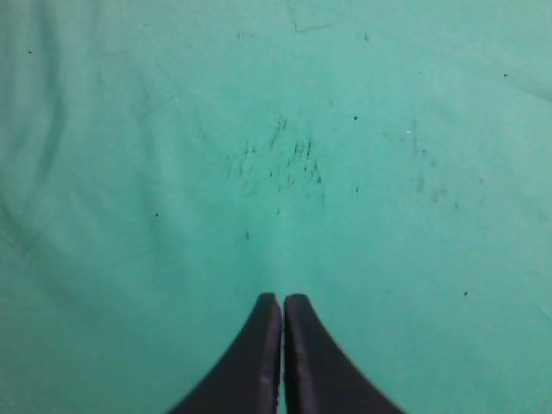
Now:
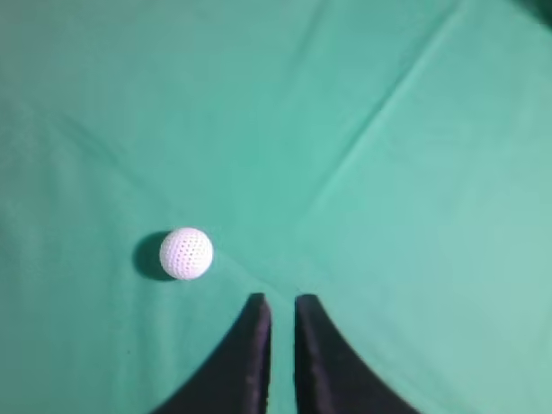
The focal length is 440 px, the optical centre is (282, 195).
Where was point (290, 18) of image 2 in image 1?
out of view
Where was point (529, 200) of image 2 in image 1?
out of view
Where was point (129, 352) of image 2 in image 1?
[22, 59]
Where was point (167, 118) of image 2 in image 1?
out of view
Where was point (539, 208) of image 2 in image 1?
out of view
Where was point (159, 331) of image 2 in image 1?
[55, 31]
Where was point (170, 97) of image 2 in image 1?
out of view
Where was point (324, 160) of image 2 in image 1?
out of view
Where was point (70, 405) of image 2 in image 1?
out of view
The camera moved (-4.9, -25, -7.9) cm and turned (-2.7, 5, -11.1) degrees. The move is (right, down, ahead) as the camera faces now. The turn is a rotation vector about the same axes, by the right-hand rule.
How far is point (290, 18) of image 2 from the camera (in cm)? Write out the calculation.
Same point in image 1: out of view, so can't triangulate
Depth ≈ 39.9 cm
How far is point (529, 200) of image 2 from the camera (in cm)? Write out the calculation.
Same point in image 1: out of view, so can't triangulate
Depth ≈ 39.3 cm
